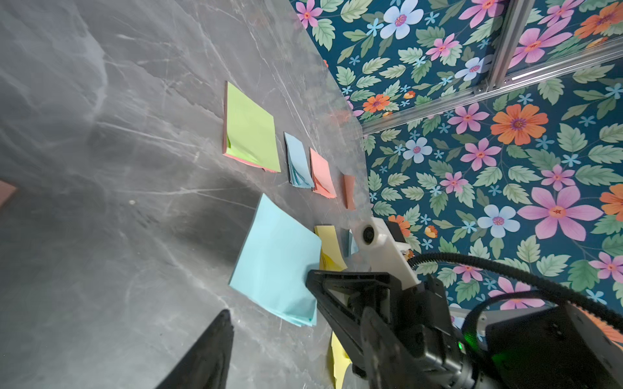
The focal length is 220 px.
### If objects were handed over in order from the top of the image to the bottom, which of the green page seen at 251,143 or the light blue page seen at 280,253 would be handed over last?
the light blue page

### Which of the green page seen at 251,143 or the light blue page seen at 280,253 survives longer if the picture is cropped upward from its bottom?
the green page

